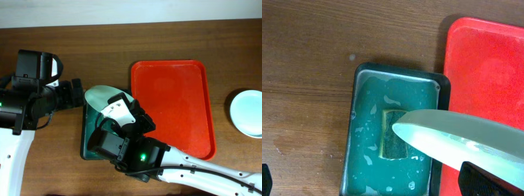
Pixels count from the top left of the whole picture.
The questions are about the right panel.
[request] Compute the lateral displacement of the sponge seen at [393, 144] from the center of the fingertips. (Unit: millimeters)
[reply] right by 51 millimeters
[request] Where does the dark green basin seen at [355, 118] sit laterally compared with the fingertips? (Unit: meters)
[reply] left by 0.022 meters
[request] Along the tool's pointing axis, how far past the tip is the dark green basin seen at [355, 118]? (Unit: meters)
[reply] around 0.257 meters
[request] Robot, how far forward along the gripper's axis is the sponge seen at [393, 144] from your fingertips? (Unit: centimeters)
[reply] around 22.3 centimeters
